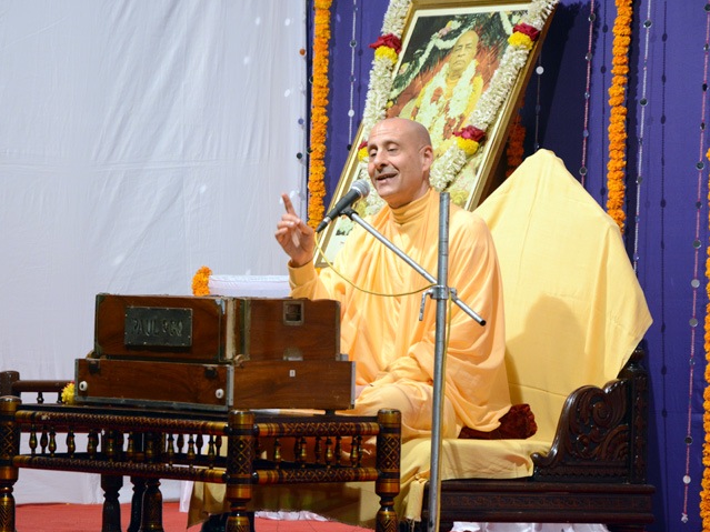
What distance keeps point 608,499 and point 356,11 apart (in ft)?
17.8

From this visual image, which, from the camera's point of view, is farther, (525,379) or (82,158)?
(82,158)

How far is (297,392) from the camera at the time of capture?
6613 millimetres

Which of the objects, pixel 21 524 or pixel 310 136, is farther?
pixel 310 136

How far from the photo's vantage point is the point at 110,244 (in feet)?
38.3

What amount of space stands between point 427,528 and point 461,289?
1.42 m

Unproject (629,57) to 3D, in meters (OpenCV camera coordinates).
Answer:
(1.24, -0.94, 10.22)

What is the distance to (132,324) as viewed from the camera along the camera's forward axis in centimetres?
671

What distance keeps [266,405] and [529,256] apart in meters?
2.32

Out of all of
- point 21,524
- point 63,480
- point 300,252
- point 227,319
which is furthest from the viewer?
point 63,480

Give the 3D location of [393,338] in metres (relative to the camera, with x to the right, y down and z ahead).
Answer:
(0.14, 0.26, 8.09)

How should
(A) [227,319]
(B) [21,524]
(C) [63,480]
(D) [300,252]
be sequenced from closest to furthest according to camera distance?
(A) [227,319]
(D) [300,252]
(B) [21,524]
(C) [63,480]

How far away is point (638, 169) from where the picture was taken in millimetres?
10078

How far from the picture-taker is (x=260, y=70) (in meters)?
12.5

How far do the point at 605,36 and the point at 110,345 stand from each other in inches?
165

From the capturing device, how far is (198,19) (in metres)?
12.2

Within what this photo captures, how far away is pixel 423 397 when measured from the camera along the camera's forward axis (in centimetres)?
731

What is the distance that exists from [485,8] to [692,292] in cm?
191

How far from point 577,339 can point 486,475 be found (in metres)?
1.17

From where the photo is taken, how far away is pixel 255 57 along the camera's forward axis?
491 inches

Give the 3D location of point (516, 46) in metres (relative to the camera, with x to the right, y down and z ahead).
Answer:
(0.73, -1.00, 10.26)

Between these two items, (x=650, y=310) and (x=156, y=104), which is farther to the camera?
(x=156, y=104)

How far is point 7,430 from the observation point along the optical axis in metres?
6.87
